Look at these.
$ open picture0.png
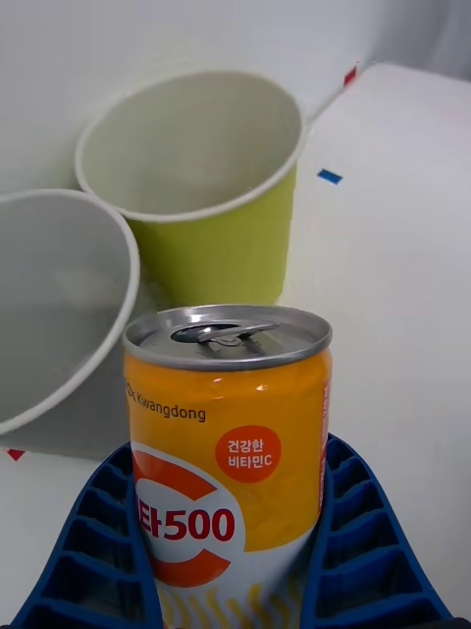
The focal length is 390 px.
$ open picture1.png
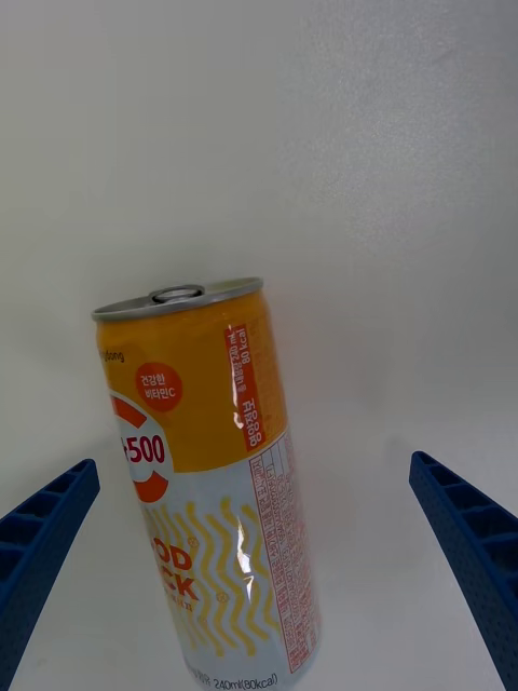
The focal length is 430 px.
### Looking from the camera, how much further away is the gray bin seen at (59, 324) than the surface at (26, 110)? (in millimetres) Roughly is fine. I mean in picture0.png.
about 115 mm

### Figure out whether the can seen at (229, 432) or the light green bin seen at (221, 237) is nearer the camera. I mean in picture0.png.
the can

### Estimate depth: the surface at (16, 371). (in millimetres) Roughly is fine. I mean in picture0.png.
about 407 mm

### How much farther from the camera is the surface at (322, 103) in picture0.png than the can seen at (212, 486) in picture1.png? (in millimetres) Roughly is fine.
568 mm

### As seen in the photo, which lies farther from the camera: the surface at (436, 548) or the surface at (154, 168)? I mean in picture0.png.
the surface at (154, 168)

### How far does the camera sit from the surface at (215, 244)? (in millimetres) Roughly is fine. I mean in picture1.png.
about 151 mm

